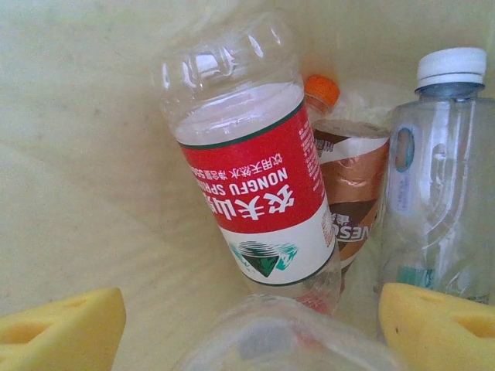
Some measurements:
Which way should you move, and how far in each direction, so you point directly at the white cap at (458,65)?
Translate 10.3 cm to the right and 6.3 cm up.
Along the line the hand is pointing, how far ahead of the fingertips does the white cap at (458,65) lie?
8.9 cm along the approach axis.
